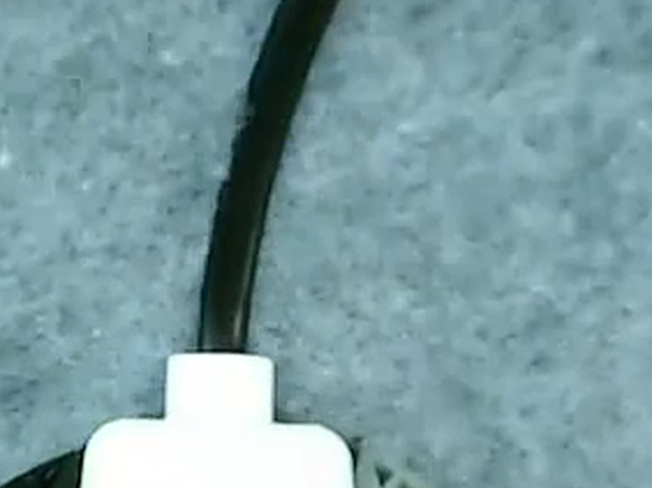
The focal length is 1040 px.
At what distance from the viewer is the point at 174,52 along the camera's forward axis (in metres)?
0.100

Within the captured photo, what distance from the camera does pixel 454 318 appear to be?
0.117 metres

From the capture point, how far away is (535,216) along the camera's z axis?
4.44 inches

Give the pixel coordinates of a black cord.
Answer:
(271, 107)

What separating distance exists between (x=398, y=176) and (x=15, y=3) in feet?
0.135

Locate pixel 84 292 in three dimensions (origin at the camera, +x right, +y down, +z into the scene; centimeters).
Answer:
(-2.5, 0.5, 10.9)

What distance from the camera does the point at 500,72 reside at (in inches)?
4.16

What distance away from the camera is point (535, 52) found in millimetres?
105

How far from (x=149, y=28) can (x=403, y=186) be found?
1.19 inches

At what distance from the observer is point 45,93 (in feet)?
0.326

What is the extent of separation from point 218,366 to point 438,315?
25 millimetres

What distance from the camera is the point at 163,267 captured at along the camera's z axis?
0.357 feet

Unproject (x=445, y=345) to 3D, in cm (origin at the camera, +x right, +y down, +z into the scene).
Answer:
(1.3, 1.1, 11.8)

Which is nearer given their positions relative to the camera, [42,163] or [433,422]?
[42,163]

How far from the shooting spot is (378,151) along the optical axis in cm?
10.7

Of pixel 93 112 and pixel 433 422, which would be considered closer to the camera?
pixel 93 112

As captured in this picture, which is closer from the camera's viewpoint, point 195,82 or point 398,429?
point 195,82
